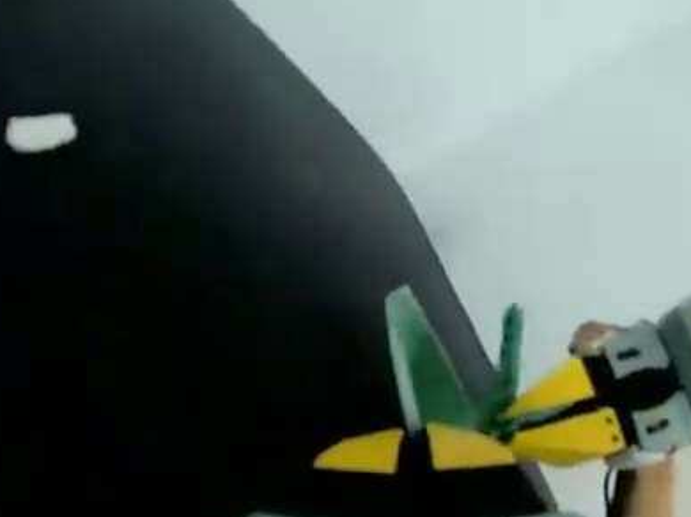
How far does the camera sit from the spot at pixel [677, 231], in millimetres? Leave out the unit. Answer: 411
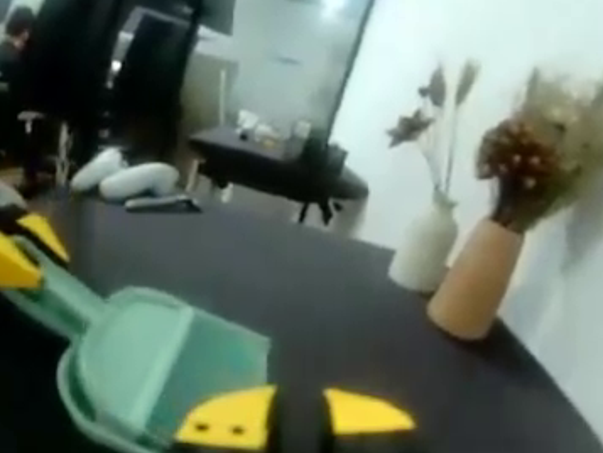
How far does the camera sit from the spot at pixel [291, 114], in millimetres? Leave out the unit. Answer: 2374
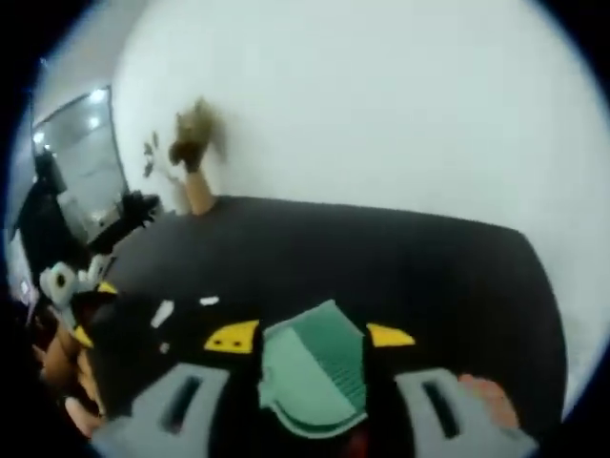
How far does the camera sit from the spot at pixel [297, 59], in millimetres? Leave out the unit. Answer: 332
